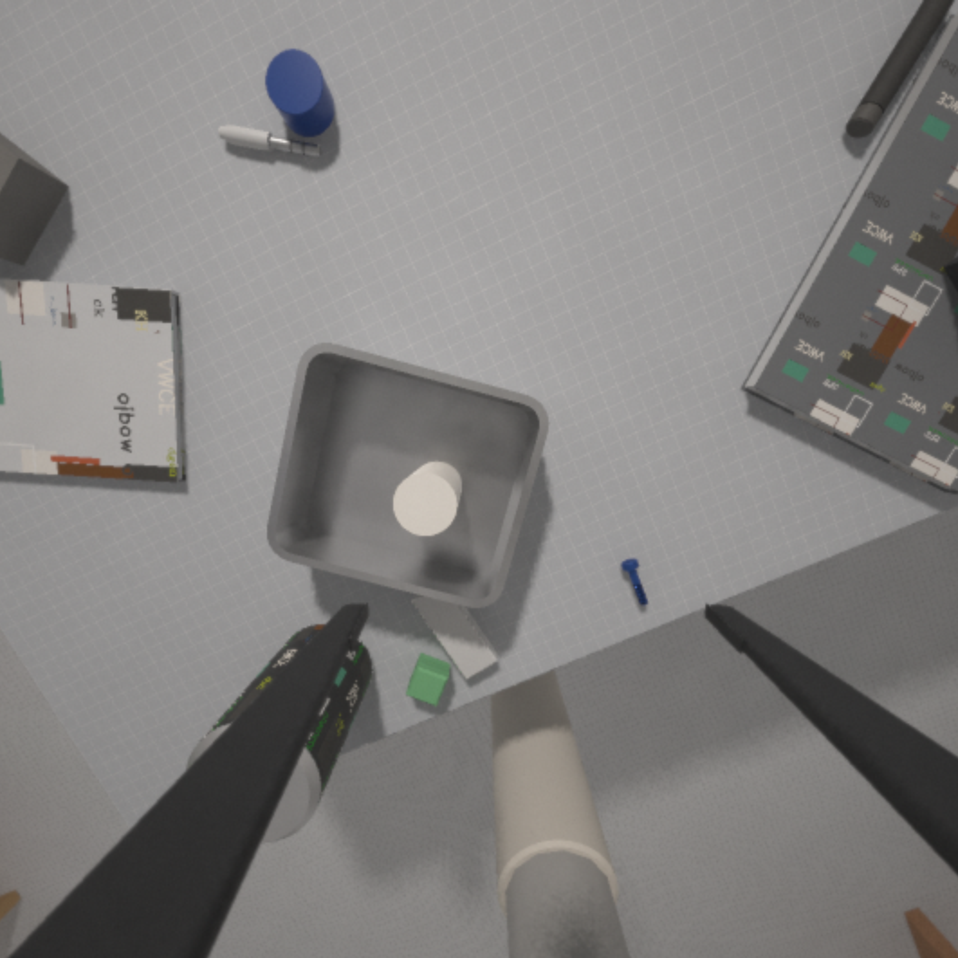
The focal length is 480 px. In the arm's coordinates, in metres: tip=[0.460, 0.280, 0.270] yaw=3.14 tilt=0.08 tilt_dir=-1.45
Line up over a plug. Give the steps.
Plug: at (266, 141)
Spot straight below the gripper: (505, 504)
Error right in the picture ≈ -0.143 m
Error up in the picture ≈ 0.218 m
Picture right, in the arm's axes = (cos(yaw), sin(yaw)) = (cos(3.14), sin(3.14)) = (-1.000, 0.002)
Picture up, in the arm's axes = (-sin(yaw), cos(yaw)) = (-0.002, -1.000)
Move = error right × picture right + error up × picture up = -0.143 × (-1.000, 0.002) + 0.218 × (-0.002, -1.000) = (0.143, -0.218) m
New position = tip + move = (0.460, 0.280) + (0.143, -0.218) = (0.603, 0.062) m
Length of the move = √(0.143² + (-0.218)²) = 0.261 m
Lined up before moving (within 0.02 m)? 0.261 ≥ 0.02, so no
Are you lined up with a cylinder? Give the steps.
Cylinder: at (428, 498)
Spot straight below the gripper: (505, 504)
Error right in the picture ≈ -0.043 m
Error up in the picture ≈ 0.015 m
Picture right, in the arm's axes = (cos(yaw), sin(yaw)) = (cos(3.14), sin(3.14)) = (-1.000, 0.002)
Picture up, in the arm's axes = (-sin(yaw), cos(yaw)) = (-0.002, -1.000)
Move = error right × picture right + error up × picture up = -0.043 × (-1.000, 0.002) + 0.015 × (-0.002, -1.000) = (0.043, -0.015) m
New position = tip + move = (0.460, 0.280) + (0.043, -0.015) = (0.503, 0.265) m
Length of the move = √(0.043² + (-0.015)²) = 0.046 m
Lined up (within 0.02 m)? 0.046 ≥ 0.02, so no
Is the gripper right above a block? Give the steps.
Block: at (457, 634)
Spot straight below the gripper: (505, 504)
Error right in the picture ≈ -0.032 m
Error up in the picture ≈ -0.088 m
Picture right, in the arm's axes = (cos(yaw), sin(yaw)) = (cos(3.14), sin(3.14)) = (-1.000, 0.002)
Picture up, in the arm's axes = (-sin(yaw), cos(yaw)) = (-0.002, -1.000)
Move = error right × picture right + error up × picture up = -0.032 × (-1.000, 0.002) + (-0.088) × (-0.002, -1.000) = (0.032, 0.088) m
New position = tip + move = (0.460, 0.280) + (0.032, 0.088) = (0.492, 0.368) m
Length of the move = √(0.032² + 0.088²) = 0.094 m
Lined up (within 0.02 m)? 0.094 ≥ 0.02, so no
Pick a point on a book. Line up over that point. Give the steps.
Book: at (892, 291)
Spot straight below the gripper: (505, 504)
Error right in the picture ≈ 0.226 m
Error up in the picture ≈ 0.130 m
Picture right, in the arm's axes = (cos(yaw), sin(yaw)) = (cos(3.14), sin(3.14)) = (-1.000, 0.002)
Picture up, in the arm's axes = (-sin(yaw), cos(yaw)) = (-0.002, -1.000)
Move = error right × picture right + error up × picture up = 0.226 × (-1.000, 0.002) + 0.130 × (-0.002, -1.000) = (-0.226, -0.130) m
New position = tip + move = (0.460, 0.280) + (-0.226, -0.130) = (0.234, 0.150) m
Length of the move = √((-0.226)² + (-0.130)²) = 0.261 m
Lined up before moving (within 0.02 m)? 0.261 ≥ 0.02, so no
